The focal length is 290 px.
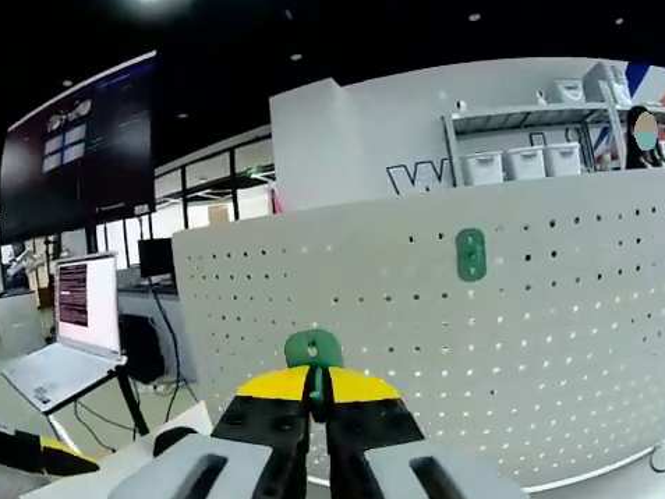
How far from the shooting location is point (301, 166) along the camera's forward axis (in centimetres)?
281.2

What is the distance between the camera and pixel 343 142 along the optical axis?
8.855 feet

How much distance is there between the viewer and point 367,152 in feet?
8.844

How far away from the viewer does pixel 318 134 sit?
2744mm

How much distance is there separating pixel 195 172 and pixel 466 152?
3910 millimetres

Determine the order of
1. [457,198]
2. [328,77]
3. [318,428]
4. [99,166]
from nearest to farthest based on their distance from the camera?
[457,198] → [318,428] → [99,166] → [328,77]

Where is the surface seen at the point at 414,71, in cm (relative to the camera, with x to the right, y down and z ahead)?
(83.8, -172.5, 244.3)

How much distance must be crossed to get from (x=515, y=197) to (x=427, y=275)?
0.102 metres

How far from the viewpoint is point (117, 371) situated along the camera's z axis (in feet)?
1.541

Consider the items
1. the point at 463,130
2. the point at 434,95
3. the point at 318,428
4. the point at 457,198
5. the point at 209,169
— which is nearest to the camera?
the point at 457,198

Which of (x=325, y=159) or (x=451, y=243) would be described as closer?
(x=451, y=243)

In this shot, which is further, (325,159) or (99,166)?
(325,159)

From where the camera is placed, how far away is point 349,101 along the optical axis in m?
2.692

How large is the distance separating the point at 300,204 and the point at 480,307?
2695 mm

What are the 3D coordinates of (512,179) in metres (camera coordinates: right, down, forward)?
(1.333, -0.491, 1.841)

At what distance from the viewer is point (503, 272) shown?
0.221m

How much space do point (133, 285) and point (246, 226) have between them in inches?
117.35

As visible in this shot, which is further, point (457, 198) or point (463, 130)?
point (463, 130)

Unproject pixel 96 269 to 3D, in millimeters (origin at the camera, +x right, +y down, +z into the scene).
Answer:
(-554, 59, 535)

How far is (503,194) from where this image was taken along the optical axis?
0.699 ft

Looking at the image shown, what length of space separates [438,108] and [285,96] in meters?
1.582

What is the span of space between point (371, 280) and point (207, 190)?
4.515 metres

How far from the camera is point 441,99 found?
2401mm
